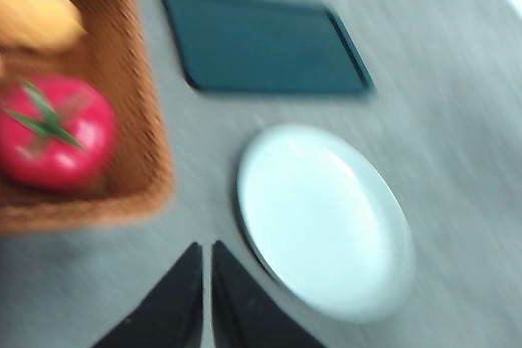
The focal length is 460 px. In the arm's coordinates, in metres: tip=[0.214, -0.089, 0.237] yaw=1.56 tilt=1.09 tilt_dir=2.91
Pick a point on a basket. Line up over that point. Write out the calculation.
Basket: at (141, 170)
Spot straight below the gripper: below the picture
Error right in the picture ≈ 0.011 m
Error up in the picture ≈ 0.141 m
Picture right, in the arm's axes = (cos(yaw), sin(yaw)) = (cos(1.56), sin(1.56)) = (0.011, 1.000)
Picture up, in the arm's axes = (-sin(yaw), cos(yaw)) = (-1.000, 0.011)
Move = error right × picture right + error up × picture up = 0.011 × (0.011, 1.000) + 0.141 × (-1.000, 0.011) = (-0.141, 0.013) m
New position = tip + move = (0.214, -0.089) + (-0.141, 0.013) = (0.073, -0.076) m
Length of the move = √((-0.141)² + 0.013²) = 0.142 m
Already lined up (within 0.02 m)? 0.142 ≥ 0.02, so no
